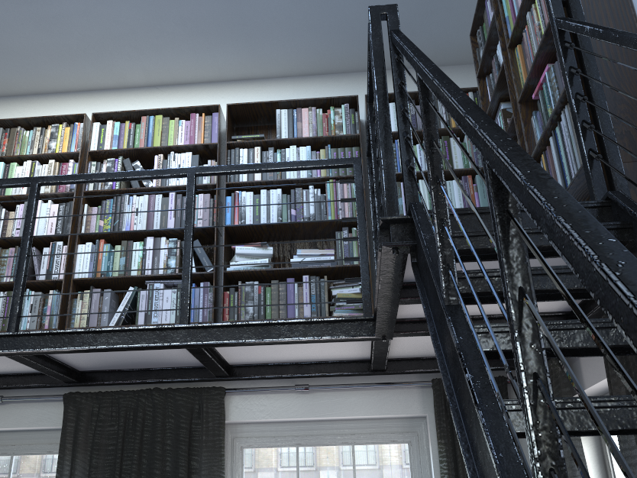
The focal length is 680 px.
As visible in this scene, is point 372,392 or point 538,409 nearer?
point 538,409

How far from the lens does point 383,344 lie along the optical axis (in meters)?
3.27

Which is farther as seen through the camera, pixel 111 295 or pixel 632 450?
pixel 111 295

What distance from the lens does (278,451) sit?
3.97m

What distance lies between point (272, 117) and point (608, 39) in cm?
287

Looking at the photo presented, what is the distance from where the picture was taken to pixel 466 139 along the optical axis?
164 inches

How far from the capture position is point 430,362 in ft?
12.8

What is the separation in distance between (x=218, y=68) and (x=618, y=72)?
2.95 meters

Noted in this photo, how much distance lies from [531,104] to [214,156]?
7.23 ft

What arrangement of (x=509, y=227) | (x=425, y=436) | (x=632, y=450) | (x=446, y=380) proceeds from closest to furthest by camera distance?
(x=509, y=227) < (x=446, y=380) < (x=632, y=450) < (x=425, y=436)

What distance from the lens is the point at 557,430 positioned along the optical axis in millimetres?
783

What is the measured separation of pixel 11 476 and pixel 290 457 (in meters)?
1.64

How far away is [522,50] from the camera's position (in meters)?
2.88

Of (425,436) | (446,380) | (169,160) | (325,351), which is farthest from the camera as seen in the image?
(169,160)

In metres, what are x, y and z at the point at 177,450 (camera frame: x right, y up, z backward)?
(-0.77, -1.15, -3.75)

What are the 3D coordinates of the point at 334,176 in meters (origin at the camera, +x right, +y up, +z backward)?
(0.10, 0.38, -4.11)

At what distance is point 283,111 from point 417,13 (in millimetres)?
1039

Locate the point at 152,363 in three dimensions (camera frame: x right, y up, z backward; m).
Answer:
(-0.94, -0.70, -3.85)

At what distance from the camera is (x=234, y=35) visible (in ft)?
14.1

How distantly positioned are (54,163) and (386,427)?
2.63 m

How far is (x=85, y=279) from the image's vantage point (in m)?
3.97

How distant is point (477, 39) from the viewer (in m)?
3.68

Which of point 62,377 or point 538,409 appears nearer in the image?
point 538,409
